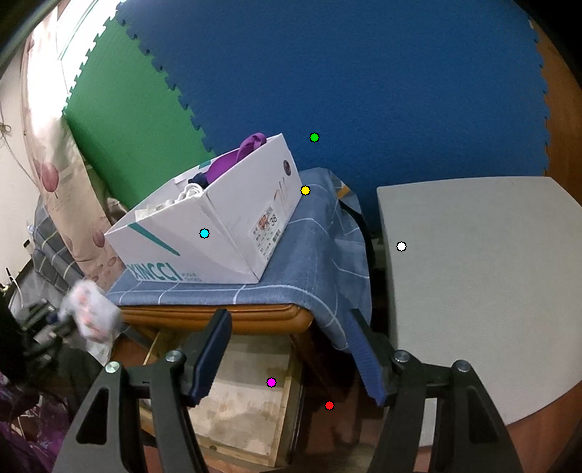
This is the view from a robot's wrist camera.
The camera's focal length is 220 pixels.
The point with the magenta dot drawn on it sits 14.0 inches from the camera.
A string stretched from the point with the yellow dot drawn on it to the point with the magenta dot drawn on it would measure 14.1 inches.
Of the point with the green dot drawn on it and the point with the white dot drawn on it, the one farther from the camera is the point with the green dot drawn on it.
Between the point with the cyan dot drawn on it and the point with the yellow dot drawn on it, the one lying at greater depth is the point with the yellow dot drawn on it.
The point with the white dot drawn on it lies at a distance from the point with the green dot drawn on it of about 13.6 inches.
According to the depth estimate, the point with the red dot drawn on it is 18.9 inches from the camera.
